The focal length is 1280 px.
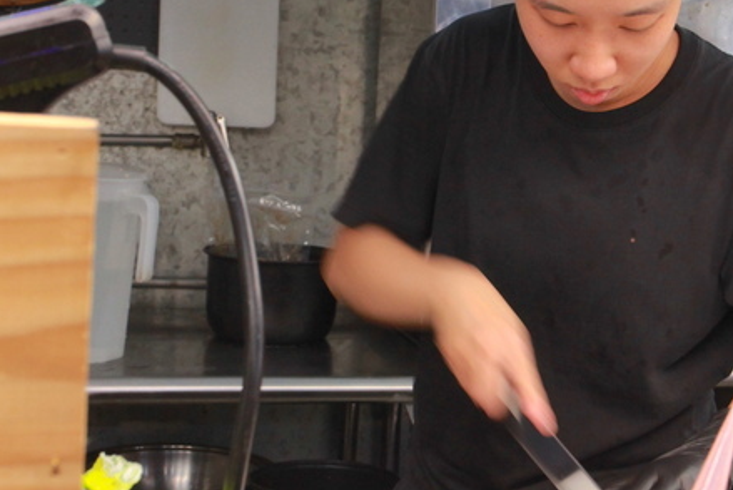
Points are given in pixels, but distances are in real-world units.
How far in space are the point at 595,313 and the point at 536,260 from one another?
10 cm

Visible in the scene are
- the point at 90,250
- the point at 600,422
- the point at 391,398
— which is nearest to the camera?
the point at 90,250

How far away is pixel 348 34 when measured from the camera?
320cm

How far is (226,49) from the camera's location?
3101 mm

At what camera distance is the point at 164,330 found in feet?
9.67

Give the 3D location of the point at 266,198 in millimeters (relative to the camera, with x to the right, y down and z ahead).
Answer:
(-231, -111, 3029)

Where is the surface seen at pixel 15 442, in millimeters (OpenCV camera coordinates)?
(-169, 95, 648)

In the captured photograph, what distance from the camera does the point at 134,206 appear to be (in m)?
2.78

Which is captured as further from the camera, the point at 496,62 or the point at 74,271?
the point at 496,62

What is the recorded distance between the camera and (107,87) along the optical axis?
3114 millimetres

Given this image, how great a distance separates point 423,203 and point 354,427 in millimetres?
1271

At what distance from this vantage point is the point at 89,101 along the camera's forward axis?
121 inches

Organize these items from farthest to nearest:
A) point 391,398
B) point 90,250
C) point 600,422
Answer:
1. point 391,398
2. point 600,422
3. point 90,250

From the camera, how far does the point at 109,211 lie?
8.80ft

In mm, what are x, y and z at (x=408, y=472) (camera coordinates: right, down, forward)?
(62, 323, 1842)

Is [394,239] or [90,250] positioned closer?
[90,250]

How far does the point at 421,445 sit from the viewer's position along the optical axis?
5.90 ft

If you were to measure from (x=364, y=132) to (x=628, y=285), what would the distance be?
166 cm

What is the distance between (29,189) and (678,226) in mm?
1140

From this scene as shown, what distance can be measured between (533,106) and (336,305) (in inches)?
55.7

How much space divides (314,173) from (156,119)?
40cm

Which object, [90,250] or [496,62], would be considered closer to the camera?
[90,250]

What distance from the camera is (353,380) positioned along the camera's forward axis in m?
2.49
